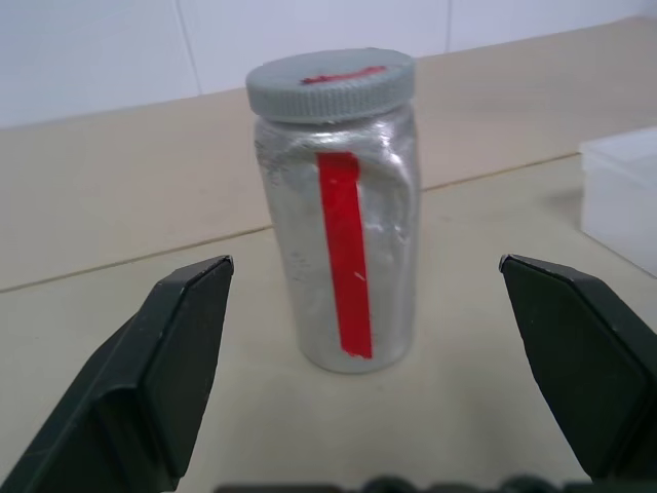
Q1. what is distance of point (209, 339) to the camera
Round it.
A1. Roughly 3 inches.

Q2. What's the depth to point (399, 390)? Round it.
A2. Roughly 6 inches.

Q3. What depth would a depth sensor at the camera report for point (567, 362)? Round it.
A3. Roughly 3 inches.

Q4. is point (622, 470) more distant from the lens than point (443, 37)
Return a boolean.
A4. False

Q5. For this image, determine the depth of point (562, 291). Round it.
A5. Roughly 3 inches.

